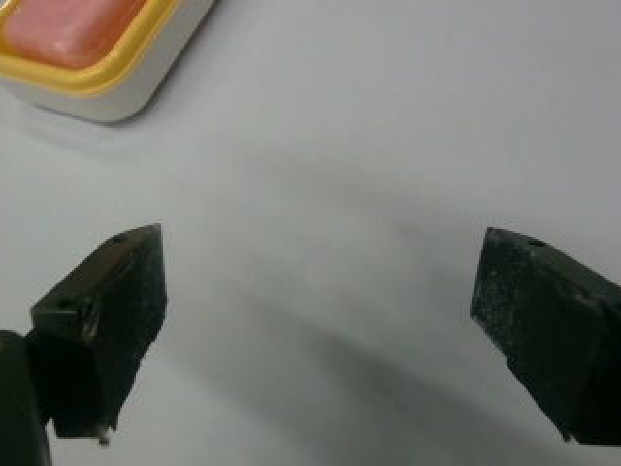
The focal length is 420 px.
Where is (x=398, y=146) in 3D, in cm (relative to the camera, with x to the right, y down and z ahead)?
(3.7, -3.7, 18.3)

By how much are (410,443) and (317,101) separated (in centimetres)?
14.5

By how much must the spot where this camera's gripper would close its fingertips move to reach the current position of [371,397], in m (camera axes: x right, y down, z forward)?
(0.021, 0.049, 0.031)

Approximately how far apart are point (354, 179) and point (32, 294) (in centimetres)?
14.8

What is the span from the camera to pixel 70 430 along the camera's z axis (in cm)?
6.4

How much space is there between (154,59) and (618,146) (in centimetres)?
19.9

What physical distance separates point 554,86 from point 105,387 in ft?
0.659

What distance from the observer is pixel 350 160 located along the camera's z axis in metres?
0.183

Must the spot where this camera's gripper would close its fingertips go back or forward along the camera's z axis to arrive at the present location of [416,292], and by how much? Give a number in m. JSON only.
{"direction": "forward", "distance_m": 0.044}

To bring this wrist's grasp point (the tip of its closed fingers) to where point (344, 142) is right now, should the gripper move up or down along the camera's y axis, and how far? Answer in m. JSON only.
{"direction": "up", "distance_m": 0.046}

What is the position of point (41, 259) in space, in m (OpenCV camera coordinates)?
(-0.122, 0.012, 0.181)

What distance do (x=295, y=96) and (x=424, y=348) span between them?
0.126 m

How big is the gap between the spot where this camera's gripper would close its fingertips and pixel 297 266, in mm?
54

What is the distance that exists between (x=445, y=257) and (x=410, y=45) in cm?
10.8

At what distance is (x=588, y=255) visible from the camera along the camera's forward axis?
15.5cm

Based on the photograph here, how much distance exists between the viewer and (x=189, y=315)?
0.163 metres

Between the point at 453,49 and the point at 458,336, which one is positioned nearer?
the point at 458,336

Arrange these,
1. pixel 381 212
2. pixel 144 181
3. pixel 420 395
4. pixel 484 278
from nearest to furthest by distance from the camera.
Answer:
pixel 484 278, pixel 420 395, pixel 381 212, pixel 144 181

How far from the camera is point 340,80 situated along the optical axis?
7.94 inches

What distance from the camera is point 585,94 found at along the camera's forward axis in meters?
0.182

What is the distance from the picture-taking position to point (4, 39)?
0.201m

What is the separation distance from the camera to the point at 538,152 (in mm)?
174

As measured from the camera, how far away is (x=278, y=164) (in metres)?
0.186

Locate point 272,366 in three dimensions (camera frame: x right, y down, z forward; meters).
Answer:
(-0.014, 0.048, 0.151)

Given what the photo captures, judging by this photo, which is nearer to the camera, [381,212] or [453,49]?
[381,212]

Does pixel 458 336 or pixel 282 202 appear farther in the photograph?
pixel 282 202

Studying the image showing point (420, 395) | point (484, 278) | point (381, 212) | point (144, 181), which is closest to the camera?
point (484, 278)
